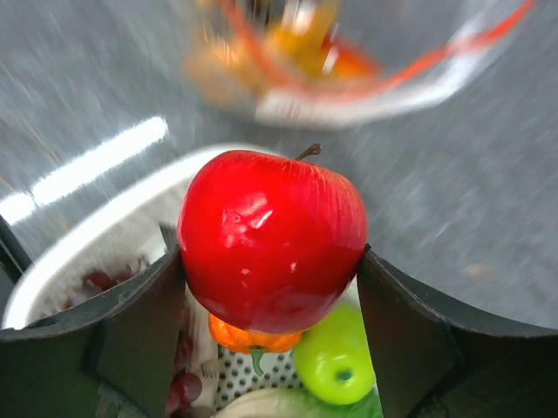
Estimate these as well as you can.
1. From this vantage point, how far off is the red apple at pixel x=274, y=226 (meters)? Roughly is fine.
0.11 meters
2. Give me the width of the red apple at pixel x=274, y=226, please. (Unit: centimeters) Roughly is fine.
7 centimeters
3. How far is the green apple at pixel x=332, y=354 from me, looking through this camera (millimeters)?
270 millimeters
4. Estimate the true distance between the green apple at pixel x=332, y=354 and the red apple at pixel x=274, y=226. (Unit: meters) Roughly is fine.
0.20 meters
